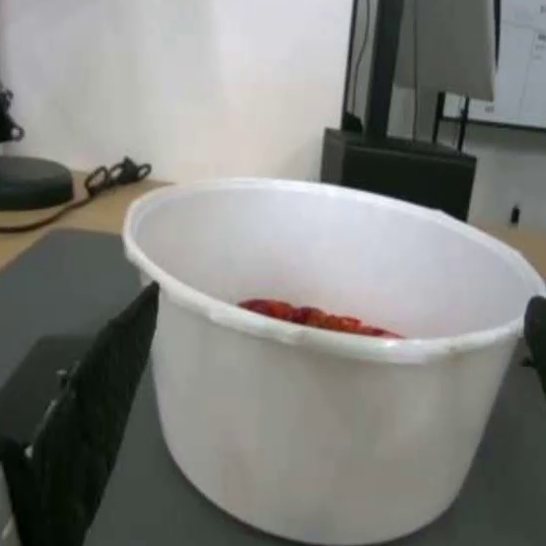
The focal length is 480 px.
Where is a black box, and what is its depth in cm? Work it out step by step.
Position in the image: (417, 171)
Opposite edges: (323, 147), (471, 188)
Apparent size = sqrt((471 - 323)^2 + (188 - 147)^2) = 154 px
Real size ≈ 21.5 cm
Depth = focal length * real size / apparent size = 480 * 21.5 / 154 = 67.0 cm
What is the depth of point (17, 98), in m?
0.73
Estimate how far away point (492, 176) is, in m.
3.05
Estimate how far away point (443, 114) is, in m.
2.68
